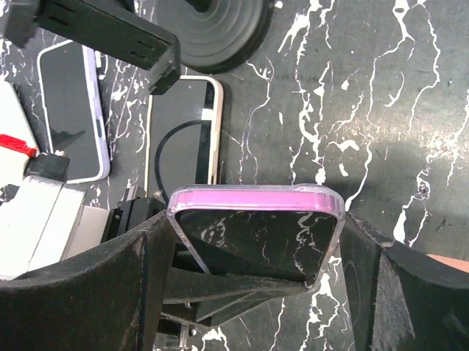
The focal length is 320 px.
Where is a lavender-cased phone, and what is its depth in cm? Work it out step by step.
Pixel: (269, 224)
Edges: (167, 215), (337, 240)
Span in pixels = √((337 − 167)² + (240 − 215)²) = 172 px
Physical span ≈ 7.2 cm
Depth = focal length × physical span ÷ span in pixels = 320 × 7.2 ÷ 172 = 13.4 cm
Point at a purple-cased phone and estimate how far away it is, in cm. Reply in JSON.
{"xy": [303, 198], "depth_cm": 12.3}
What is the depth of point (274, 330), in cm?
29.6
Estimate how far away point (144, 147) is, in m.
0.33
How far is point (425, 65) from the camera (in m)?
0.23
